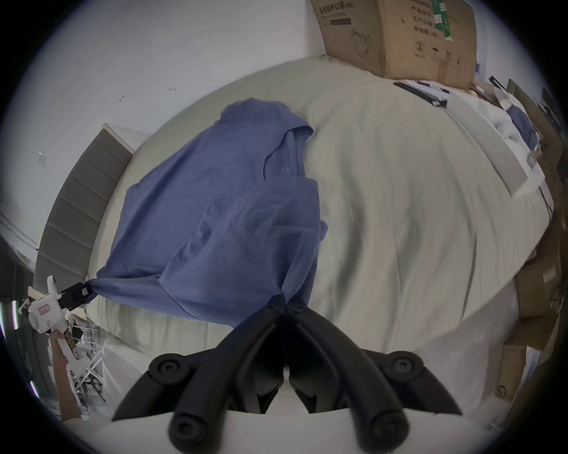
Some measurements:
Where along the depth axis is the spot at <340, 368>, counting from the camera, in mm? about 43 millimeters
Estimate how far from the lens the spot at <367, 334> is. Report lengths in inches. about 5.2 inches
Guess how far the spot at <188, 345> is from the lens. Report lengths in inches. about 7.6 inches
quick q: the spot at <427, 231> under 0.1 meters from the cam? no
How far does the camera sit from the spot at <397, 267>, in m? about 0.149 meters
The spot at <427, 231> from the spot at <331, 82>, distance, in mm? about 481 millimeters
